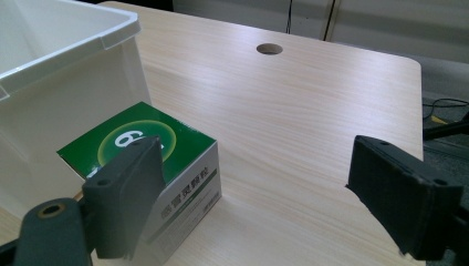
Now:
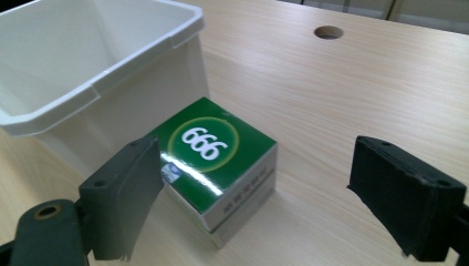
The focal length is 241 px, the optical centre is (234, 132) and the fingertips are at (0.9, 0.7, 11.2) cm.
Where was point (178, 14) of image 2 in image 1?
[111, 19]
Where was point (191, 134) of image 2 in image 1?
[125, 138]
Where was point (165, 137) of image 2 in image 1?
[97, 143]
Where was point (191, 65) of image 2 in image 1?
[128, 71]
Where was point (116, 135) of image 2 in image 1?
[33, 143]
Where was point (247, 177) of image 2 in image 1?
[185, 177]
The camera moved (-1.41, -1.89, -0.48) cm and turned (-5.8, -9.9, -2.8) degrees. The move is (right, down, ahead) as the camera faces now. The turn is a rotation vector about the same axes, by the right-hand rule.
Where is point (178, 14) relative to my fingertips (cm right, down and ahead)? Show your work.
Same point in image 1: (111, 19)
Lens distortion: small
Without the rotation = (111, 19) rotated by (5.8, 9.9, 2.8) degrees = (161, -8)
Shift in y = -8 - 14 = -22 px
Pixels from centre = -8 - 132 = -140 px
Depth = (focal length * move down - pixels from centre * move ahead) / shift = (241 * (-1.89) - (-140) * (-0.48)) / (-22) = (-455.49 - 67.2) / (-22) = -522.69 / (-22) = 23.8 cm
Right of the camera = (x - centre x) * depth / focal length = (178 - 234) * 23.8 / 241 = -5.5 cm
Down from the camera = (y - centre y) * depth / focal length = (14 - 132) * 23.8 / 241 = -11.7 cm
Offset = (right, down, depth) - fingertips = (-5.5, -11.7, 23.8) - (0.9, 0.7, 11.2) = (-6.4, -12.4, 12.6) cm
If I closed now, would that point be between the fingertips? no
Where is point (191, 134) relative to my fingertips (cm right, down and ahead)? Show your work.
Same point in image 1: (125, 138)
Lens distortion: small
Without the rotation = (125, 138) rotated by (5.8, 9.9, 2.8) degrees = (172, 110)
Shift in y = 110 - 134 = -24 px
Pixels from centre = 110 - 132 = -22 px
Depth = (focal length * move down - pixels from centre * move ahead) / shift = (241 * (-1.89) - (-22) * (-0.48)) / (-24) = (-455.49 - 10.56) / (-24) = -466.05 / (-24) = 19.4 cm
Right of the camera = (x - centre x) * depth / focal length = (191 - 234) * 19.4 / 241 = -3.5 cm
Down from the camera = (y - centre y) * depth / focal length = (134 - 132) * 19.4 / 241 = 0.2 cm
Offset = (right, down, depth) - fingertips = (-3.5, 0.2, 19.4) - (0.9, 0.7, 11.2) = (-4.4, -0.5, 8.2) cm
If I closed now, would that point be between the fingertips? no
